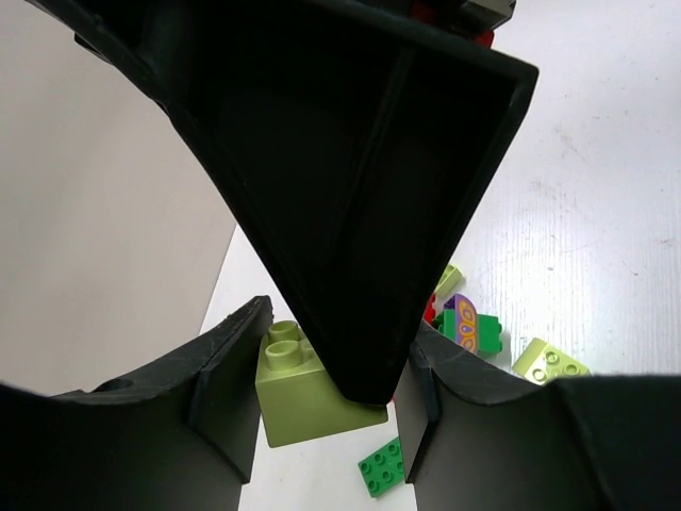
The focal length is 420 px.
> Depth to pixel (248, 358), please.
11.6 cm or so.
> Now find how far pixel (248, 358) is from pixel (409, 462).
I get 5.1 cm.
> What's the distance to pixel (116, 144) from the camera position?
Roughly 50.4 cm from the viewpoint.
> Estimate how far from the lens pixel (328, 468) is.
Around 40.5 cm.
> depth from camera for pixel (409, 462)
Around 10.5 cm.
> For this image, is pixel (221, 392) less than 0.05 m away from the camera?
No.
